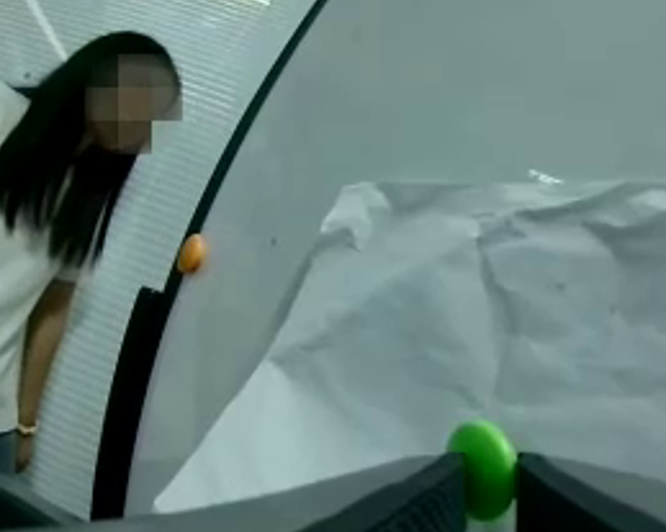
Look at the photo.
Give me the difference in range between the point at (209, 109) and the point at (302, 281), the first being farther.
Answer:
About 88.0 centimeters.
Could you estimate how much farther the point at (428, 80) is from the camera than the point at (441, 158)?
Answer:
About 3.1 centimeters.
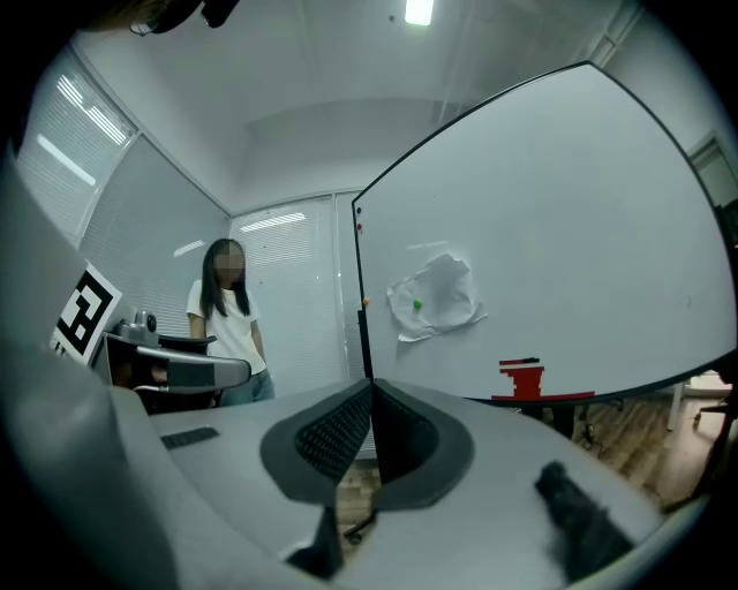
Give me the difference in range between the point at (339, 157) and the point at (280, 308), the first being farther.
Answer:
About 38.4 centimeters.
